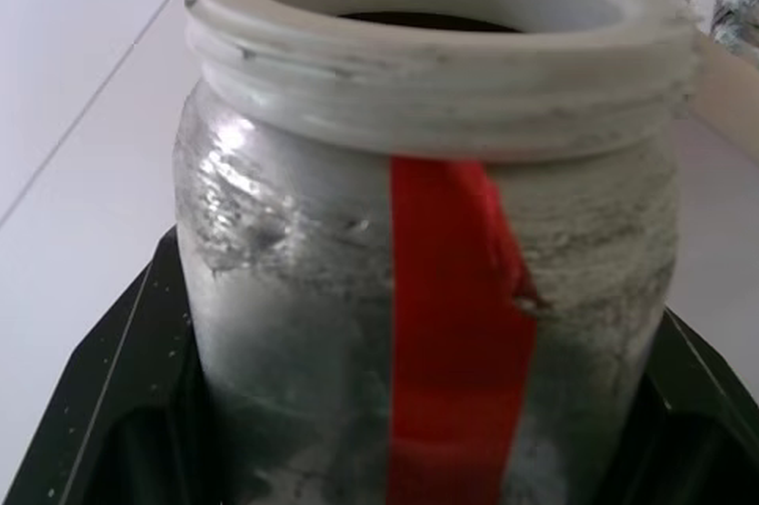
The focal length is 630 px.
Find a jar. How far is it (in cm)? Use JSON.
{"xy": [309, 71], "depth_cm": 5.2}
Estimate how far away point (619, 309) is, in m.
0.056
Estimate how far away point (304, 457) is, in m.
0.059
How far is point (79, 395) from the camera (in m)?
0.058
